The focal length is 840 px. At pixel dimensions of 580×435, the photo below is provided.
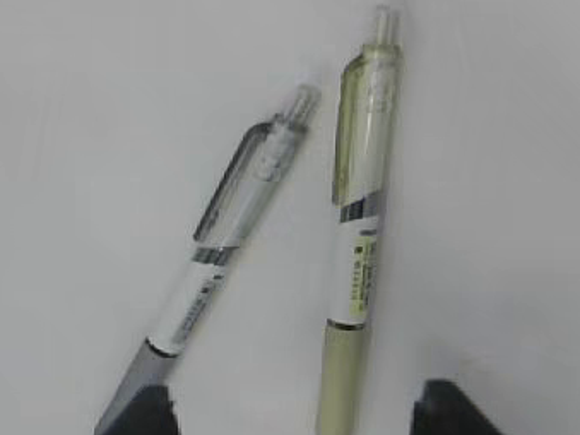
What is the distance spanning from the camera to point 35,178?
0.911ft

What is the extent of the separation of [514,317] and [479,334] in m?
0.011

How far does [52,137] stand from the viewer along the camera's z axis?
0.274 meters

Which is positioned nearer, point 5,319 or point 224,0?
point 224,0

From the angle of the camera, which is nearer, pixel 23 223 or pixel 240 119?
pixel 240 119

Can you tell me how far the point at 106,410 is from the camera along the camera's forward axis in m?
0.280

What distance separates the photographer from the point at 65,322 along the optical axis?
0.927 ft

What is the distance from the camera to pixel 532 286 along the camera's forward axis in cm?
25.0

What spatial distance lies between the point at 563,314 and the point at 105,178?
149 mm

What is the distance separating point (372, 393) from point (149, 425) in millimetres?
172

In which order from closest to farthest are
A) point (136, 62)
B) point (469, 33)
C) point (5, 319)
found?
point (469, 33) < point (136, 62) < point (5, 319)

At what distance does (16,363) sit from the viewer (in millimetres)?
289

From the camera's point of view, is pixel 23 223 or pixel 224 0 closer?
pixel 224 0

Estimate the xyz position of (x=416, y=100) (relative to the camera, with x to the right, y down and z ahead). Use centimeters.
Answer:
(3.8, -3.5, 24.9)

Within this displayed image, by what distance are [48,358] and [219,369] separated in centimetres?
6.0

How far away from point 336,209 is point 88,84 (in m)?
0.089

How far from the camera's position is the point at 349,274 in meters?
0.250

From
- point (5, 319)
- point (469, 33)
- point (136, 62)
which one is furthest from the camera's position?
point (5, 319)

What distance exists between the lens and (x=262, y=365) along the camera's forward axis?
270 mm

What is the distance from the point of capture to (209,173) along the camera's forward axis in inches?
10.41

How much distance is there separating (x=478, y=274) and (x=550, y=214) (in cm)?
2.7

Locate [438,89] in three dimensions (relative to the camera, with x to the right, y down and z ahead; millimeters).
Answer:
(44, -37, 247)

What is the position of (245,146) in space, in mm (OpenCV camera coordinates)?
(-13, -22, 254)
